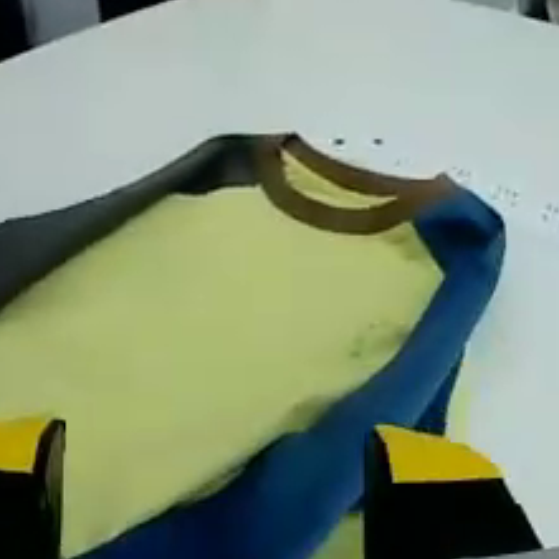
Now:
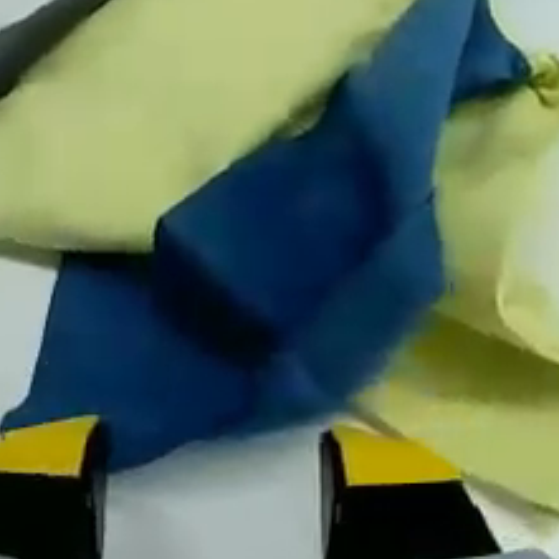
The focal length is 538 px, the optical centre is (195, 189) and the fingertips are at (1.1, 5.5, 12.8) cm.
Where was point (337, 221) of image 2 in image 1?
out of view
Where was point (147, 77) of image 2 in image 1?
[113, 359]
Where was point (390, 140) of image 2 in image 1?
[262, 549]
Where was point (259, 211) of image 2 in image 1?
out of view
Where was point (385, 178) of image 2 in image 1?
out of view
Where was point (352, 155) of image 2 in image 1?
out of view
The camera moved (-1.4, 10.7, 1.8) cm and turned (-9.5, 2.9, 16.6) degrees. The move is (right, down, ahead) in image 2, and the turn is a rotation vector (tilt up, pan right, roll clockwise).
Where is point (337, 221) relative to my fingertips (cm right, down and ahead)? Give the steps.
Match in image 1: out of view, so can't triangulate
Depth by eye ≈ 14.2 cm
Right of the camera ≈ 3.9 cm
Down from the camera ≈ 0.9 cm
From the fingertips = (right, down, depth) − fingertips = (3.9, 0.9, 14.2) − (1.1, 5.5, 12.8) = (2.8, -4.6, 1.4) cm
Would the fingertips close on that exact spot? no
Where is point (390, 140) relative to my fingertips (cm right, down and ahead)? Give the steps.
Match in image 1: (262, 549)
Lens distortion: too large to triangulate
Depth by eye ≈ 14.6 cm
Right of the camera ≈ 5.6 cm
Down from the camera ≈ -1.4 cm
From the fingertips = (right, down, depth) − fingertips = (5.6, -1.4, 14.6) − (1.1, 5.5, 12.8) = (4.5, -6.9, 1.8) cm
Would the fingertips close on that exact spot? no
